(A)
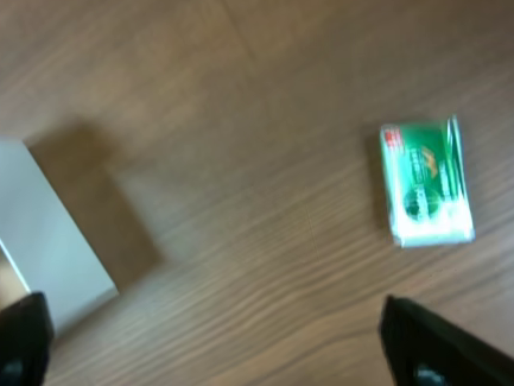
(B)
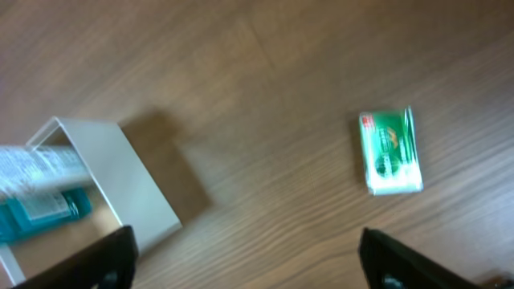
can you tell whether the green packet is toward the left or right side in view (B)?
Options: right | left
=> right
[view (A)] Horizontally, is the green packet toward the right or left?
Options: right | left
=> right
